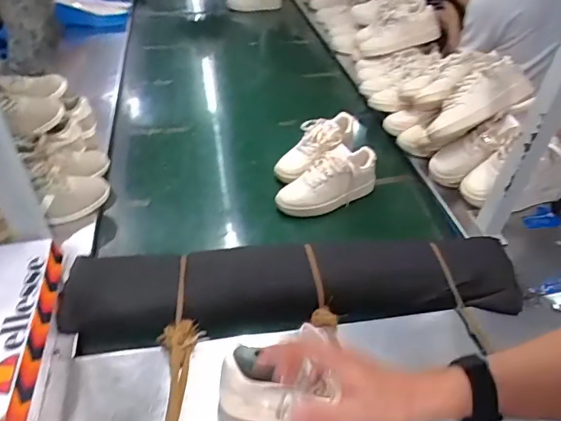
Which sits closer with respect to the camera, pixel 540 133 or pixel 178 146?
pixel 540 133

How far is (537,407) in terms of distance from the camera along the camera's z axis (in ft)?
1.310

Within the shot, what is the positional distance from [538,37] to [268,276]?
3.178ft

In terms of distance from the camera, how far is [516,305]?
0.828 metres

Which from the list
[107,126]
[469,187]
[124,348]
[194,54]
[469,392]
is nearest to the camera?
[469,392]

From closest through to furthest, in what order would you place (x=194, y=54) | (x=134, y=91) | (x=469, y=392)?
1. (x=469, y=392)
2. (x=134, y=91)
3. (x=194, y=54)

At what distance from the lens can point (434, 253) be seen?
0.881 meters

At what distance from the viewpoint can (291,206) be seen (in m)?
1.034

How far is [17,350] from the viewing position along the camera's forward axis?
1.951 ft

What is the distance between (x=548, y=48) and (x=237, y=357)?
3.831ft

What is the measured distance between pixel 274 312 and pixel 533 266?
0.599 meters

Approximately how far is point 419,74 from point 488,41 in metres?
0.233

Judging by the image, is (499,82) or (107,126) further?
(107,126)

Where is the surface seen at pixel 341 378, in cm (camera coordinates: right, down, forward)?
(5.4, 14.8, 40.7)

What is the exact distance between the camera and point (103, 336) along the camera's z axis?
0.782 meters

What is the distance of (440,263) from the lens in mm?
866

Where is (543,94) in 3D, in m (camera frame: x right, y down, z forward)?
(0.426, -0.188, 0.748)

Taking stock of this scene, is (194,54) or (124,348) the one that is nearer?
(124,348)

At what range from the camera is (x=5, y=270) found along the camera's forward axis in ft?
2.307

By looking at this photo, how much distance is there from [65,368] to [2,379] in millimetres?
153

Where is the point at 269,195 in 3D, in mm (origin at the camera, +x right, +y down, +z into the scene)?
(-27, -38, 1141)

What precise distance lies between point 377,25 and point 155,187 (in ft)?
2.778

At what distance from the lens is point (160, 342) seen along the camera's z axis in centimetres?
75.6
